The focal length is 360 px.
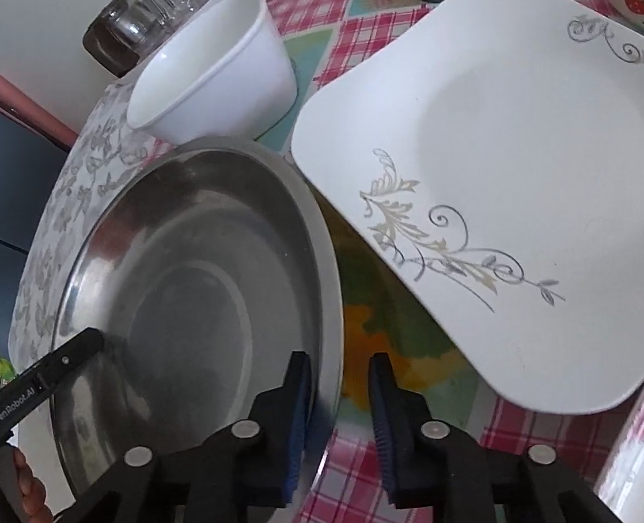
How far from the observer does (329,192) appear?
5.14 inches

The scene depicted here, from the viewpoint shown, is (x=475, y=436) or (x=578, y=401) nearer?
(x=578, y=401)

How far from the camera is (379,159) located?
142 mm

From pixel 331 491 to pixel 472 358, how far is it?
7.9cm

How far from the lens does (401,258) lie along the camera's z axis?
0.372ft

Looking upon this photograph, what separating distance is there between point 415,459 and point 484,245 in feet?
0.258

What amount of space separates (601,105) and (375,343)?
0.473 ft

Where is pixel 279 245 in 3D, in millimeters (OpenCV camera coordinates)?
(-20, -7, 163)

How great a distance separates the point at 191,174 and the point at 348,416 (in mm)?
154

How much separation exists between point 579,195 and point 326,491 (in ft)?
0.491

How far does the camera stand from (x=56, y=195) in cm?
42.5

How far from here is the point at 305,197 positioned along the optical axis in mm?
130

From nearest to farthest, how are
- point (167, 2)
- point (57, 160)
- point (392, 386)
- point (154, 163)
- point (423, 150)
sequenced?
point (392, 386), point (423, 150), point (154, 163), point (167, 2), point (57, 160)

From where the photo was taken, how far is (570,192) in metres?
0.107

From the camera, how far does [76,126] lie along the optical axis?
111.9 cm

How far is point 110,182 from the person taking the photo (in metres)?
0.310

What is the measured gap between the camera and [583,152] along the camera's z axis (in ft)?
0.354

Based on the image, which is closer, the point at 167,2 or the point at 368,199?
the point at 368,199

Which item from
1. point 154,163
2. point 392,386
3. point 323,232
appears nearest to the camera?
point 392,386

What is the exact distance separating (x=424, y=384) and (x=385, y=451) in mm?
46

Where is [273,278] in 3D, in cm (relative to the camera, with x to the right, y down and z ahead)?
(-2.2, 0.8, 16.2)

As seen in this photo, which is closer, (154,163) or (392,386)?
(392,386)

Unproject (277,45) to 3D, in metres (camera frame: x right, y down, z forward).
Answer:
(-0.026, -0.120, 0.170)
